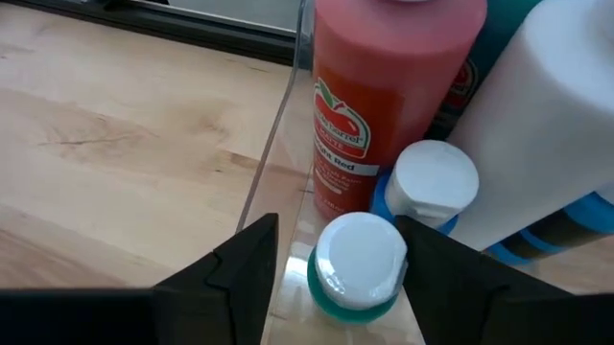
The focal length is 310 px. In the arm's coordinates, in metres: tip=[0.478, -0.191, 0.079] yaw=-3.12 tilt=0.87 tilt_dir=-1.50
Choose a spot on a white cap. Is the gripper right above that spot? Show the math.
White cap: at (356, 264)
Going straight down, the gripper lands at: (338, 226)
Error right in the image ≈ 0.004 m
Error up in the image ≈ -0.016 m
Image right, in the arm's axes = (cos(yaw), sin(yaw)) = (cos(-3.12), sin(-3.12)) = (-1.000, -0.022)
Image up, in the arm's axes = (-sin(yaw), cos(yaw)) = (0.022, -1.000)
Move = error right × image right + error up × image up = 0.004 × (-1.000, -0.022) + (-0.016) × (0.022, -1.000) = (-0.004, 0.016) m
New position = tip + move = (0.478, -0.191) + (-0.004, 0.016) = (0.474, -0.175) m
Length of the move = √((-0.004)² + 0.016²) = 0.016 m
Lined up (within 0.02 m)? 0.016 < 0.02, so yes
